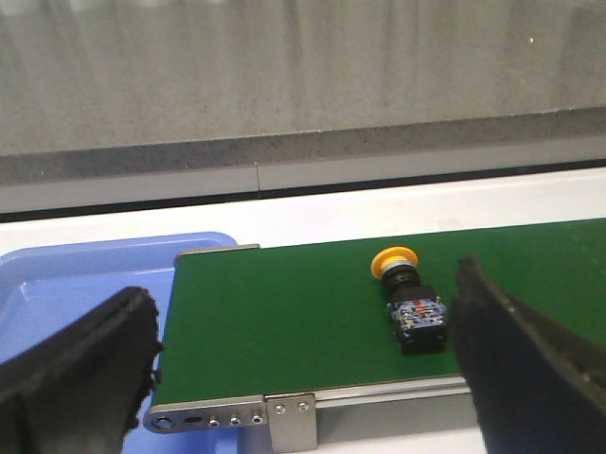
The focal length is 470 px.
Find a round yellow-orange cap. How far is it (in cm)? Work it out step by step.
Position in the image: (399, 253)
Endpoints: (372, 267), (414, 252)
Size in the image = √((414 − 372)² + (267 − 252)²) = 45 px
Real size ≈ 3.9 cm
Depth = focal length × real size / size in the image = 470 × 3.9 / 45 = 40.7 cm
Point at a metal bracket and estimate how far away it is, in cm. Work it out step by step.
Position in the image: (291, 411)
Endpoints: (269, 425), (315, 421)
Size in the image = √((315 − 269)² + (425 − 421)²) = 46 px
Real size ≈ 3.3 cm
Depth = focal length × real size / size in the image = 470 × 3.3 / 46 = 33.7 cm
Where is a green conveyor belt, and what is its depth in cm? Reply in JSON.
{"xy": [291, 319], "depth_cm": 36.5}
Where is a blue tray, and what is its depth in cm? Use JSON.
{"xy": [51, 284], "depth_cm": 48.9}
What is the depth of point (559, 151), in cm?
62.3
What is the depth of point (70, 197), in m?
0.574
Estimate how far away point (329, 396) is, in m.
0.320
